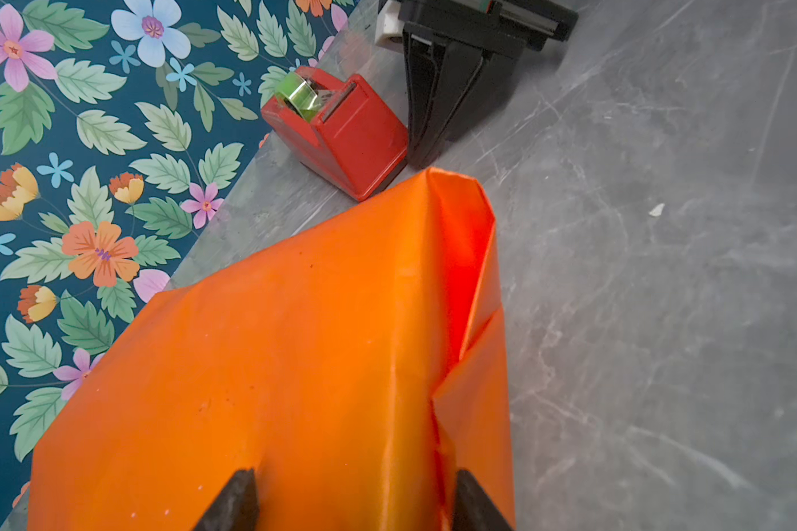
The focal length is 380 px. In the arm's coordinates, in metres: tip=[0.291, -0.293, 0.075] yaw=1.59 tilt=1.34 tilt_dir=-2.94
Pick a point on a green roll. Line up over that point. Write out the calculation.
Green roll: pixel (300, 93)
Going straight down, the gripper lands at: (351, 494)
Offset right in the picture: about -0.038 m
Offset up in the picture: about 0.280 m
Picture right, in the arm's axes = (cos(yaw), sin(yaw)) = (cos(1.59), sin(1.59)) = (-0.019, 1.000)
Picture up, in the arm's axes = (-sin(yaw), cos(yaw)) = (-1.000, -0.019)
Move = offset right * picture right + offset up * picture up = -0.038 * (-0.019, 1.000) + 0.280 * (-1.000, -0.019) = (-0.279, -0.043) m
Goal = tip + move = (0.291, -0.293) + (-0.279, -0.043) = (0.012, -0.336) m
Distance to move = sqrt((-0.279)^2 + (-0.043)^2) = 0.282 m
Already lined up (within 0.02 m)? 0.282 >= 0.02, so no
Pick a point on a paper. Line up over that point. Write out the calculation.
Paper: pixel (303, 371)
Going straight down, the gripper lands at: (351, 494)
Offset right in the picture: about -0.004 m
Offset up in the picture: about 0.026 m
Picture right, in the arm's axes = (cos(yaw), sin(yaw)) = (cos(1.59), sin(1.59)) = (-0.019, 1.000)
Picture up, in the arm's axes = (-sin(yaw), cos(yaw)) = (-1.000, -0.019)
Move = offset right * picture right + offset up * picture up = -0.004 * (-0.019, 1.000) + 0.026 * (-1.000, -0.019) = (-0.026, -0.004) m
Goal = tip + move = (0.291, -0.293) + (-0.026, -0.004) = (0.265, -0.297) m
Distance to move = sqrt((-0.026)^2 + (-0.004)^2) = 0.026 m
Already lined up (within 0.02 m)? 0.026 >= 0.02, so no
